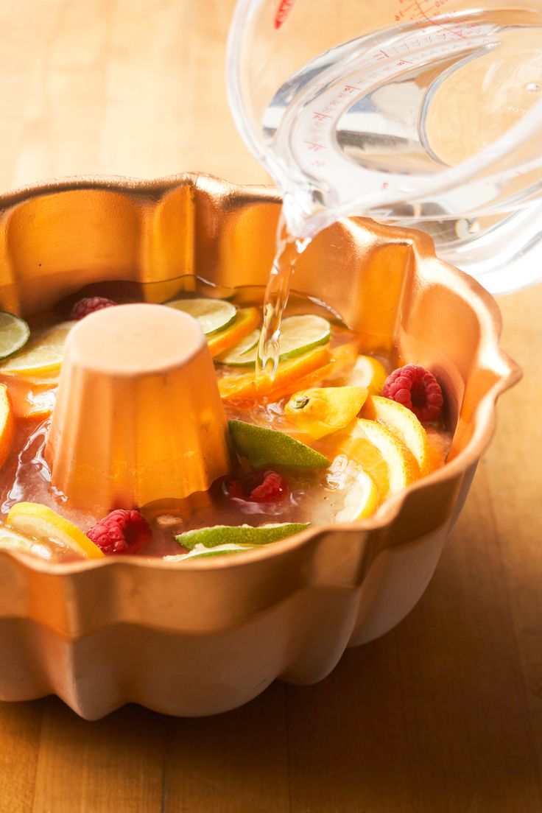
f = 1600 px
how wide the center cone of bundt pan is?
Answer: approximately 2.6 inches
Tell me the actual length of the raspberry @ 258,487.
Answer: approximately 1.0 inches
